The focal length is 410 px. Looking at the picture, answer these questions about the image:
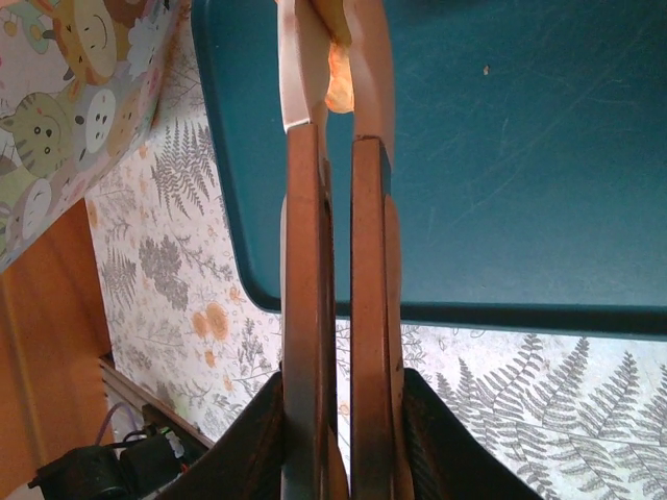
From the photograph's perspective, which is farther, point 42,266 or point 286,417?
point 42,266

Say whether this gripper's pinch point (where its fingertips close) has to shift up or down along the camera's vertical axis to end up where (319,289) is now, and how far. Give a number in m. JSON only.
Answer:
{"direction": "up", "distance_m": 0.025}

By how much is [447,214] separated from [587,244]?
0.214 ft

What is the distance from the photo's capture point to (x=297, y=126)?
0.308ft

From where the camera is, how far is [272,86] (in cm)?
28.6

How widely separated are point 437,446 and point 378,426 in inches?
0.64

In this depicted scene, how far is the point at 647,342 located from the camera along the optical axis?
0.542ft

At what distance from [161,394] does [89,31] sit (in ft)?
1.56

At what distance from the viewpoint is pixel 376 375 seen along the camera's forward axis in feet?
0.25

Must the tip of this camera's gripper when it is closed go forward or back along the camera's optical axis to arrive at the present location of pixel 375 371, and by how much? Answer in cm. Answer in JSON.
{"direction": "back", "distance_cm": 1.9}

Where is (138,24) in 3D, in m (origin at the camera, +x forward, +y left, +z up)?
(0.284, 0.139, 0.162)

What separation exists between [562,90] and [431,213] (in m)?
0.08

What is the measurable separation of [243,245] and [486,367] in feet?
0.70

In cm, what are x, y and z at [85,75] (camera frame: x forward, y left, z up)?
(25.2, 15.6, 11.2)

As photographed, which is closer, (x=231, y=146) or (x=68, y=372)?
(x=231, y=146)

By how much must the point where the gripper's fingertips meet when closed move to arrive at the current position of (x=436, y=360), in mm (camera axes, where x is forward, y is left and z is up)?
(143, -58, -31)

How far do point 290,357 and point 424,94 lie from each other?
171mm

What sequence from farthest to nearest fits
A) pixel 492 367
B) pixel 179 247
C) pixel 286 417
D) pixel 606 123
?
pixel 179 247 → pixel 492 367 → pixel 606 123 → pixel 286 417

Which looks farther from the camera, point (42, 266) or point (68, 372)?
point (68, 372)

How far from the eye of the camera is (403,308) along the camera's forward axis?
0.790ft

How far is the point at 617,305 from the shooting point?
0.17 metres

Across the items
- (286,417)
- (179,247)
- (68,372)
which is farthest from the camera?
(68,372)

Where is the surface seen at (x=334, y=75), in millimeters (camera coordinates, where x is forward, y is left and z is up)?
(118, 0, 52)

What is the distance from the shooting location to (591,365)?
181 mm

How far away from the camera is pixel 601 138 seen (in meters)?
0.16

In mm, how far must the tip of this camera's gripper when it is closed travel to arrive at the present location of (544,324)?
130

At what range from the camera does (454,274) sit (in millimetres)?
215
